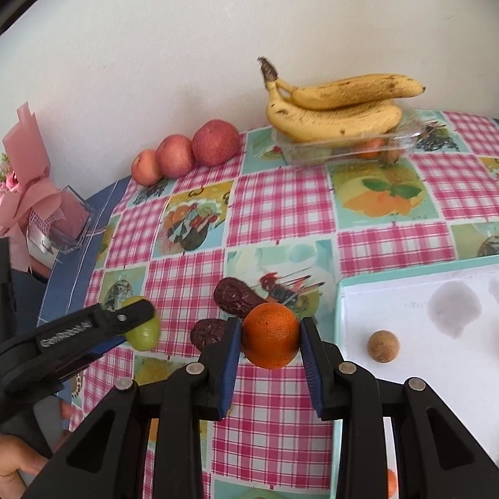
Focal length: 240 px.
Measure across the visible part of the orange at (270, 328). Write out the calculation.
Real size: about 3.5 cm
Endpoints: (270, 302), (270, 369)
Size in pixels = 369 - 302 = 67 px
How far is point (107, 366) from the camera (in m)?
0.25
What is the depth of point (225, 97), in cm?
32.0
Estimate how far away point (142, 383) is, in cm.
22.1
